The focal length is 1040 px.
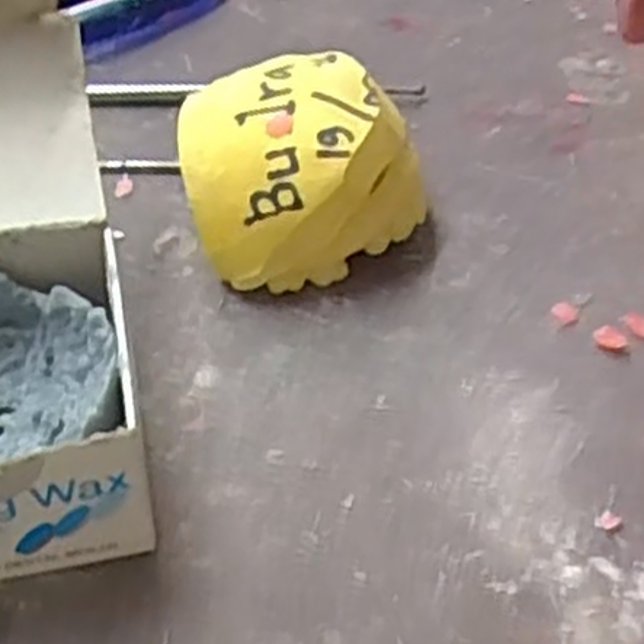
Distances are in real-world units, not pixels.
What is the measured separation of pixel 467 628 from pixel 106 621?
0.209 ft

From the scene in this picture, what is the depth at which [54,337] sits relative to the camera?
203 mm

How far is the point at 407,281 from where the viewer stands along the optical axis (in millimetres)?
246

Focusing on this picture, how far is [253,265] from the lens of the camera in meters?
0.232

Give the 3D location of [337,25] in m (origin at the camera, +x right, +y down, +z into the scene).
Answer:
(0.005, -0.093, 0.327)

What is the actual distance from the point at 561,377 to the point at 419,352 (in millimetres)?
31

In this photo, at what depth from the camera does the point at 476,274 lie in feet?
0.813

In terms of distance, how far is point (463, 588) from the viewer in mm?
188

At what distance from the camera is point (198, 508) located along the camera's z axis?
0.650 ft

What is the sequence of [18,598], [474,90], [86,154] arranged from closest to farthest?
[18,598] < [86,154] < [474,90]

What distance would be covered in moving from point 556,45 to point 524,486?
0.170 m

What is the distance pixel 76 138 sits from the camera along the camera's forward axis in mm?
211

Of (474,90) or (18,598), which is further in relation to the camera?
(474,90)

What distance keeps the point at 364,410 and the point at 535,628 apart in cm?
5.7

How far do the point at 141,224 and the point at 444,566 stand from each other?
116 millimetres

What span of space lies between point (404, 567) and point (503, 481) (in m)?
0.029

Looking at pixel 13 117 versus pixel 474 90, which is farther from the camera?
pixel 474 90

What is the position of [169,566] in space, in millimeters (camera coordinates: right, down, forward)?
(-28, 45, 188)

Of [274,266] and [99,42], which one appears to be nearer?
[274,266]

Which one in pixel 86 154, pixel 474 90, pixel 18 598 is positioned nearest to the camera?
pixel 18 598

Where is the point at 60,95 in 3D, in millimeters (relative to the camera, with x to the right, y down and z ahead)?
(-54, -47, 216)

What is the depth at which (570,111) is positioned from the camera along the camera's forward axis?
0.982 feet

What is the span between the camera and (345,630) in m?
0.182
